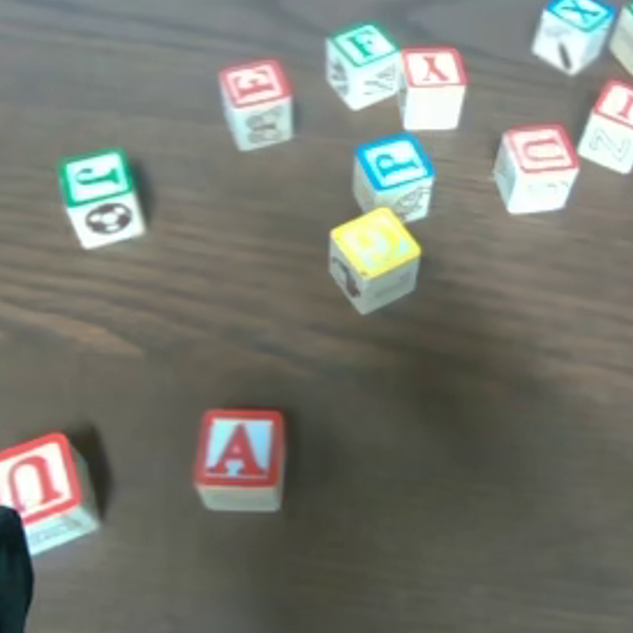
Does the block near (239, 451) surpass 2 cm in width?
yes

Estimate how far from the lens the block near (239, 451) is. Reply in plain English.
The distance from the camera to the block near (239, 451) is 0.275 m.

